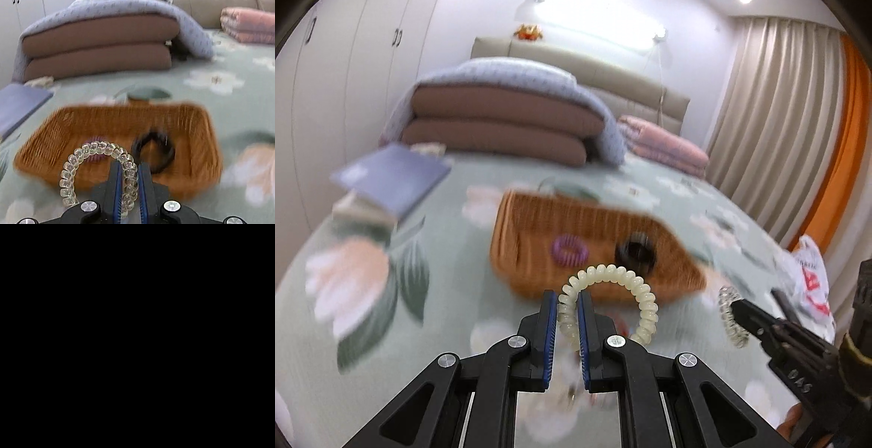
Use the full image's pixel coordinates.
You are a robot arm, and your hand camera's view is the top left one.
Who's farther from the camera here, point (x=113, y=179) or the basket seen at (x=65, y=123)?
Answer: The basket seen at (x=65, y=123)
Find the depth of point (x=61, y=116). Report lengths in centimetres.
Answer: 37.4 cm
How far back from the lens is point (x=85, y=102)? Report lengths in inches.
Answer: 21.5 in
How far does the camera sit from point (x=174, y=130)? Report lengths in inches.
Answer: 14.0 in
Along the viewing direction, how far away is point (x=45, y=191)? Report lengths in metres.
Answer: 0.278 m
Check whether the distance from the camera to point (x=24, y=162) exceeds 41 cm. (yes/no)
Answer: No
